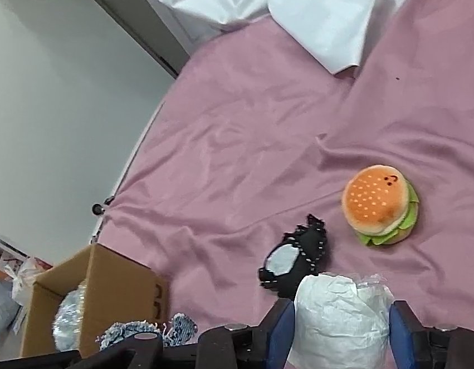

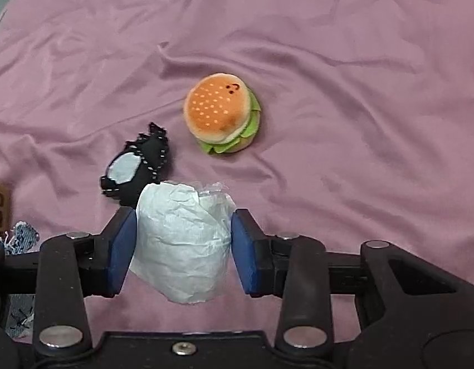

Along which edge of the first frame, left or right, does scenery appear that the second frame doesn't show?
left
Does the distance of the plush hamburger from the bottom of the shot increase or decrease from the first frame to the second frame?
increase
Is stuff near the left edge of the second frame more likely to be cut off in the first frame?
no
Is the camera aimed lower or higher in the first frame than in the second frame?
higher
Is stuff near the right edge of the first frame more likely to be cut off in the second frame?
no
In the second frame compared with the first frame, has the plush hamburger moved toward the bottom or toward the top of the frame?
toward the top
